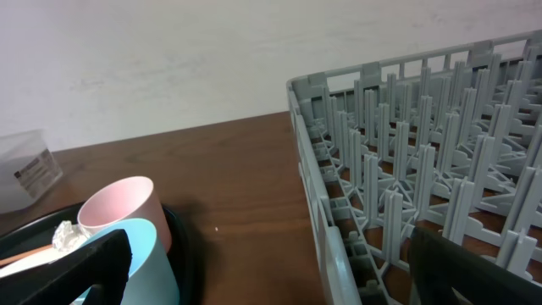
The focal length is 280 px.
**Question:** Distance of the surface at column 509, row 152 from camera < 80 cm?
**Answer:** Yep.

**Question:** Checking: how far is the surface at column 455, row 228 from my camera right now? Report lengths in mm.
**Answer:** Approximately 230 mm.

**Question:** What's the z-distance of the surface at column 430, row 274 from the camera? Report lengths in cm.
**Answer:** Estimated at 8.2 cm.

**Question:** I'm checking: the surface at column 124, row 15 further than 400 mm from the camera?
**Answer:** Yep.

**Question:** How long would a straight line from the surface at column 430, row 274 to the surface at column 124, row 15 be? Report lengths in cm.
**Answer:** My estimate is 62.6 cm.

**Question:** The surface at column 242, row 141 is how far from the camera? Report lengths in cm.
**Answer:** The surface at column 242, row 141 sits about 53.3 cm away.

